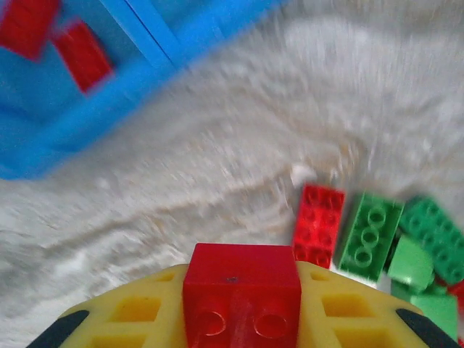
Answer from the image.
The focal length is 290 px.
**Consider the red lego at column 242, row 290. Is the green brick at column 370, row 230 to its right or its left in the image?**
right

**The red lego at column 242, row 290 stays put; to reach it, must the blue tray at column 148, row 39 move farther from the camera or closer to it?**
closer

**Is the blue tray at column 148, row 39 sitting left or right of the green brick at column 370, row 230 in the photo?**
left

**Which is true of the green brick at column 370, row 230 compared with the red lego at column 242, row 290: it is farther from the camera, or it is closer to the camera?**
farther

**Judging by the image, which way, down or up, should the blue tray at column 148, row 39 go to reach the red lego at column 242, row 290?**
down

**Compared to the blue tray at column 148, row 39, is the green brick at column 370, row 230 down or up on screen?**
down

